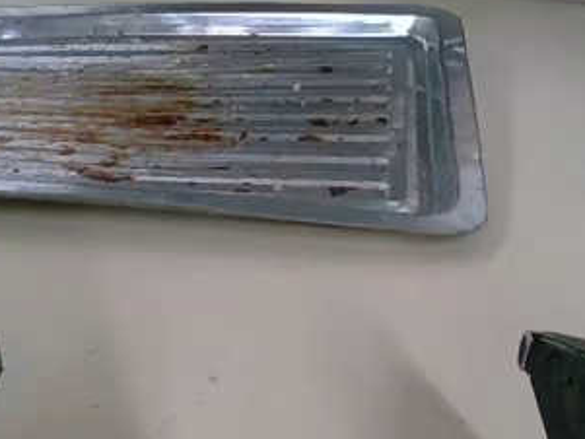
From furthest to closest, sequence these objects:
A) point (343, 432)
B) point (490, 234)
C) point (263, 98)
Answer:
point (263, 98), point (490, 234), point (343, 432)

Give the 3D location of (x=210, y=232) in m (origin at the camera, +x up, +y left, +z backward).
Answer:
(-0.003, 0.020, -0.185)

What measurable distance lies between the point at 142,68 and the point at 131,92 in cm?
1.9

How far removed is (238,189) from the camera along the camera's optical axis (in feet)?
0.645

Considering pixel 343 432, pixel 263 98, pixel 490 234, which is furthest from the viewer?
pixel 263 98

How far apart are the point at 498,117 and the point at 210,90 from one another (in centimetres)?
8.9

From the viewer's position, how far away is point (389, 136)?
8.75 inches

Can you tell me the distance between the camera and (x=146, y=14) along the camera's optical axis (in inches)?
11.49

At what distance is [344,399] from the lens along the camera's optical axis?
0.444 ft

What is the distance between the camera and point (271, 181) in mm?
202

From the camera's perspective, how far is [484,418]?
0.131m

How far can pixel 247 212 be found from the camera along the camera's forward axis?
185mm

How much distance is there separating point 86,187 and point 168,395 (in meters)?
0.079

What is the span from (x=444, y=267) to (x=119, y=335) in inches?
2.82

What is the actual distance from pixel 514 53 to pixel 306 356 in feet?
0.606

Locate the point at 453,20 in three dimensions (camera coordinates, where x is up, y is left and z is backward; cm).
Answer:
(7.0, -5.6, -28.4)

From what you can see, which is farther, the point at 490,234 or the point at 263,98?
the point at 263,98

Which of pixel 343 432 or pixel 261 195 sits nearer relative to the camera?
pixel 343 432

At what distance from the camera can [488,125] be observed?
23.4 centimetres

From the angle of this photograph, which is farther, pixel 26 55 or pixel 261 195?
pixel 26 55

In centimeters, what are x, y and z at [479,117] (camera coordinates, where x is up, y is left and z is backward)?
(3.0, -5.5, -23.9)

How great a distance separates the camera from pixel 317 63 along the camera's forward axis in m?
0.266
